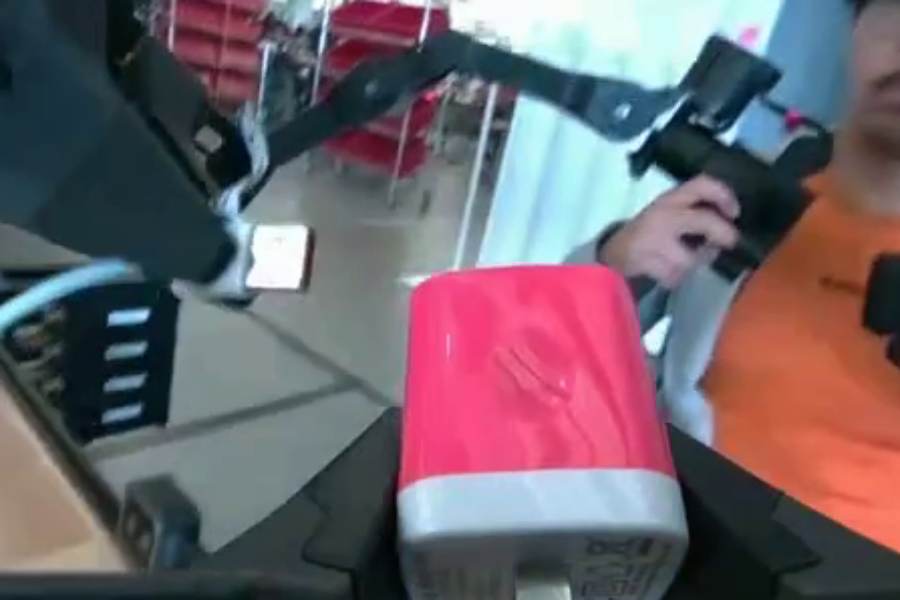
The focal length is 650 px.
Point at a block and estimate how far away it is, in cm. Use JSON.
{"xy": [538, 399], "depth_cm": 7.7}
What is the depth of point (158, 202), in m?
0.128
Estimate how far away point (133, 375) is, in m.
0.765
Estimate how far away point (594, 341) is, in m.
0.082
